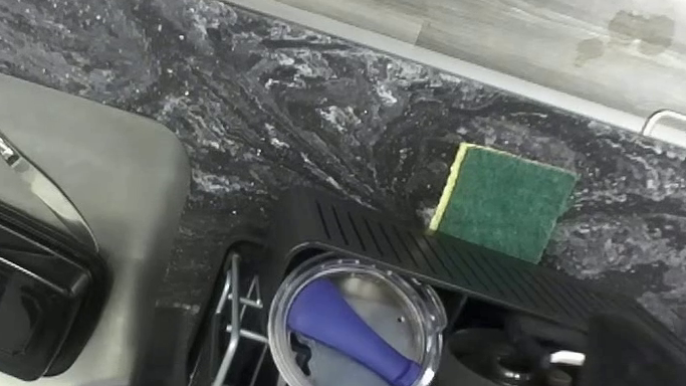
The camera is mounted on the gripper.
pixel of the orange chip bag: Not found.
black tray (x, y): <10, 259>
